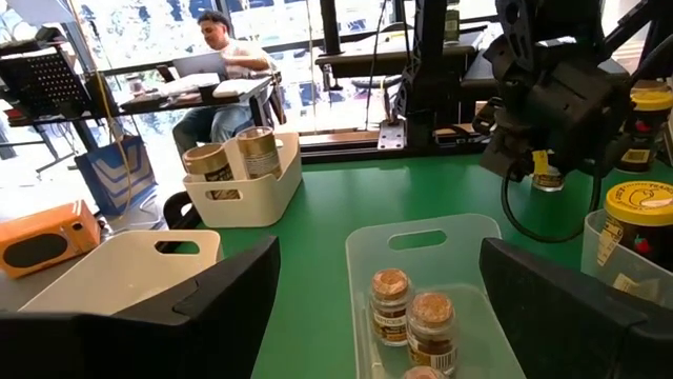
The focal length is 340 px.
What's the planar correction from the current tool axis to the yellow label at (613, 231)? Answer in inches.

right by 8.4 inches, then down by 2.7 inches

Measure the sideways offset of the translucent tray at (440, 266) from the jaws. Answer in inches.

right by 3.6 inches

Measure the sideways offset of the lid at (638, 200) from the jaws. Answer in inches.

right by 8.7 inches

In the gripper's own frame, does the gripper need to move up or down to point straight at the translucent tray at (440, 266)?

down

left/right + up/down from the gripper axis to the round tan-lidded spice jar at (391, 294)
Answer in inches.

right by 1.2 inches, then down by 4.5 inches

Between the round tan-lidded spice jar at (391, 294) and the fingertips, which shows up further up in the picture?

the fingertips

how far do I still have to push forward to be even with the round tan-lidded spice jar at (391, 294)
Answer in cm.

approximately 13.3 centimetres

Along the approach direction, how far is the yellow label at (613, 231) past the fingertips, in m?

approximately 0.152 metres

